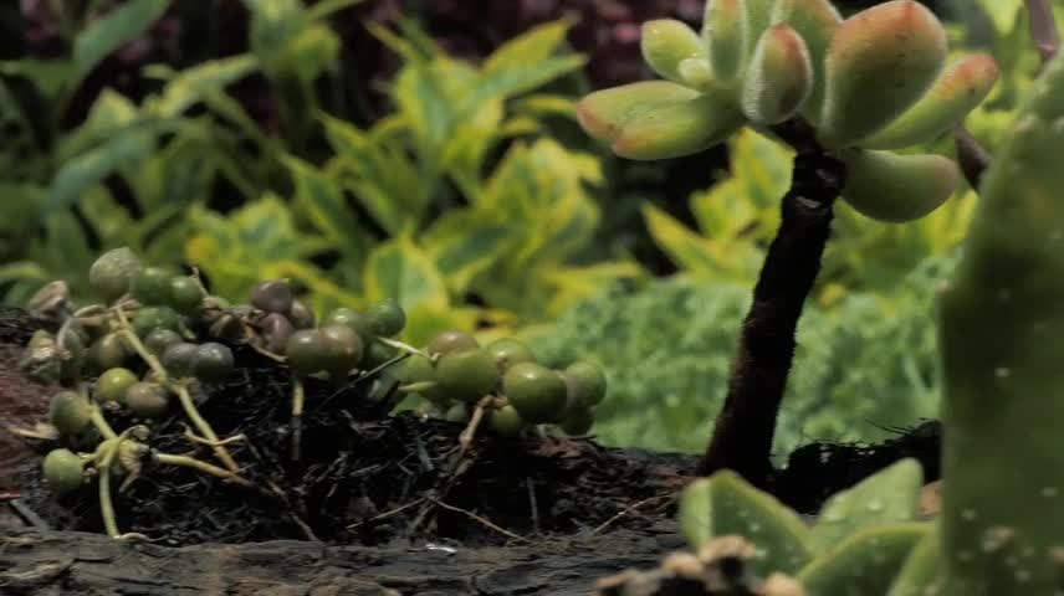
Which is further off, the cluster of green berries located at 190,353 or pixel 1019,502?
The farther one is the cluster of green berries located at 190,353.
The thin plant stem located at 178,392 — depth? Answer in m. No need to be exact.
Approximately 0.23 metres.
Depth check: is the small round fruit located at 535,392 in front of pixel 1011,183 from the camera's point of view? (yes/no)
No.
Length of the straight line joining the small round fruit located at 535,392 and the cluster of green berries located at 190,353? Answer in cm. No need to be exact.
About 4 centimetres.
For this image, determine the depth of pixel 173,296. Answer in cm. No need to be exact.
Approximately 24 centimetres.
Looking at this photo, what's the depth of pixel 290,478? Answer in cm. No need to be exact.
Estimated at 23 centimetres.
